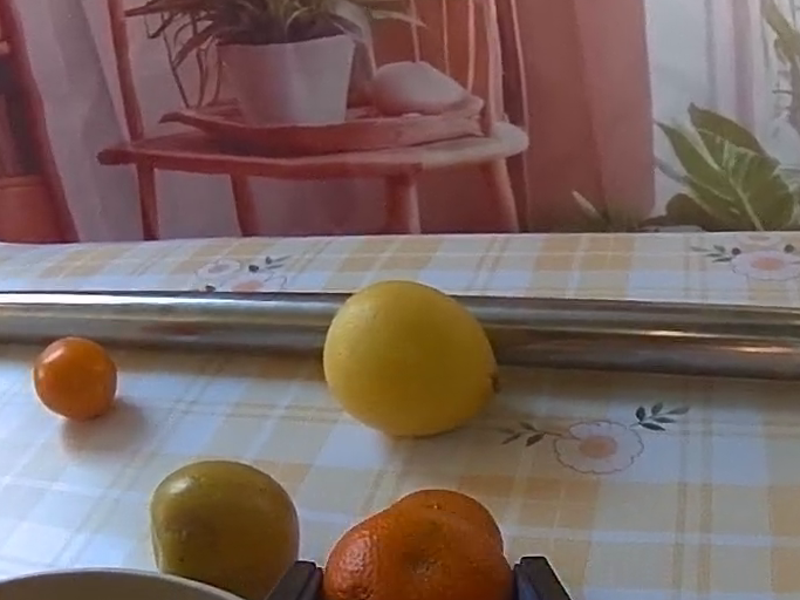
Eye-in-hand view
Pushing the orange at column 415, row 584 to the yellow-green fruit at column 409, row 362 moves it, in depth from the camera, farther
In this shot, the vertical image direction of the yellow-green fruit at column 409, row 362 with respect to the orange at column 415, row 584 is up.
